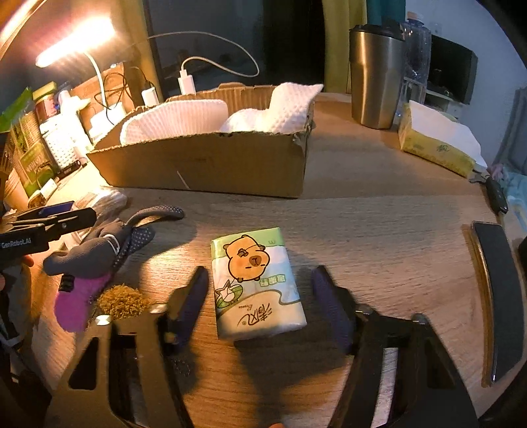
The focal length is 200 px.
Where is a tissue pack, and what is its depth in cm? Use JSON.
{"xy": [257, 299], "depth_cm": 9.7}
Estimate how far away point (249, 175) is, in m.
0.16
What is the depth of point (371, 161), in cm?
20.5
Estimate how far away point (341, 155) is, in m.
0.21
